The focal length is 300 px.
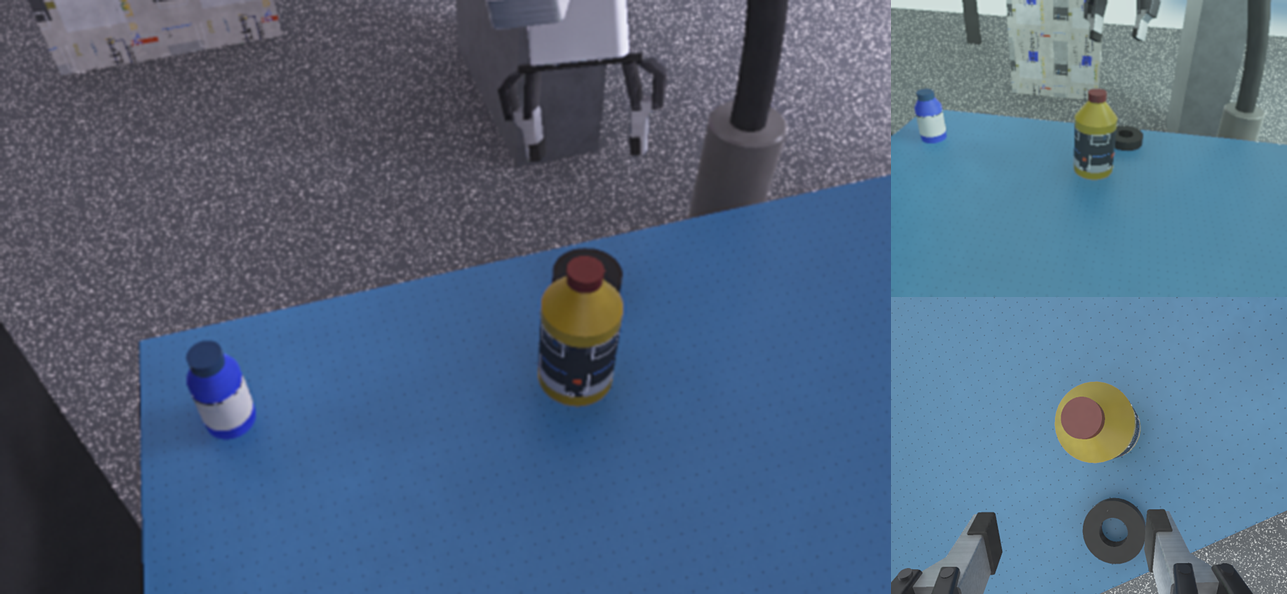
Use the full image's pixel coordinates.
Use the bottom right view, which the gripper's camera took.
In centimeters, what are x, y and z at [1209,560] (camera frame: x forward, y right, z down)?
(101.0, 40.2, 38.3)

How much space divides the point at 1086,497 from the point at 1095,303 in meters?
0.229

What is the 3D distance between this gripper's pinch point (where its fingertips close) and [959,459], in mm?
299

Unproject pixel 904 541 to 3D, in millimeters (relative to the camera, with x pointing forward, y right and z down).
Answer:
(417, -253, 132)

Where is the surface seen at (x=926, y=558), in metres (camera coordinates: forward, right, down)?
(0.409, -0.219, 0.153)

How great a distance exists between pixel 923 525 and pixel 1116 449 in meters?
0.313

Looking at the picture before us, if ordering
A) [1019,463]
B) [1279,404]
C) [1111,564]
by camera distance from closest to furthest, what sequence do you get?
[1279,404] → [1111,564] → [1019,463]

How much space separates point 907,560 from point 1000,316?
35.1 centimetres

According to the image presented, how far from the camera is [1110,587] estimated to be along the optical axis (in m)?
0.356

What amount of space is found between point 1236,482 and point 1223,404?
85 mm

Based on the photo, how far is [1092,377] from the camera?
14.16 inches

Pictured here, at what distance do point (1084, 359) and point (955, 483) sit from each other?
231 mm

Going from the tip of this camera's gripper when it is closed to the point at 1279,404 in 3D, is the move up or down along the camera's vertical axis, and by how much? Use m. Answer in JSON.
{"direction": "up", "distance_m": 0.085}

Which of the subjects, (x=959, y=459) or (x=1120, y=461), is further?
(x=959, y=459)

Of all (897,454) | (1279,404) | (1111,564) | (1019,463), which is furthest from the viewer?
(897,454)

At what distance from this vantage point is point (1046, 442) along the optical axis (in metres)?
0.372

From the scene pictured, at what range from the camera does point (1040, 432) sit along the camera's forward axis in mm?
374

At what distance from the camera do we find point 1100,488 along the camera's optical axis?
0.358 m

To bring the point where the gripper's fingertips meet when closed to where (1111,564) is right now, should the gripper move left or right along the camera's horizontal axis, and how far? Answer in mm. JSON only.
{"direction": "right", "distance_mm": 35}

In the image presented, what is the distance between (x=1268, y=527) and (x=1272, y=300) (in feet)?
2.830

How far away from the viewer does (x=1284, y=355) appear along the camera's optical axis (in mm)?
316

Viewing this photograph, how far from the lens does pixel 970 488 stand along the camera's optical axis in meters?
0.395

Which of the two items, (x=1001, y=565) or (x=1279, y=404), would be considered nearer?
(x=1279, y=404)

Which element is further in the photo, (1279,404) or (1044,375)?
(1044,375)

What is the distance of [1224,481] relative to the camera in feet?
1.078

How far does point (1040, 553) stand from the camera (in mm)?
374

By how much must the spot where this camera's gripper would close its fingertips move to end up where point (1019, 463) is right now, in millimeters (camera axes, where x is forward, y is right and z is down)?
(232, -79, -20)
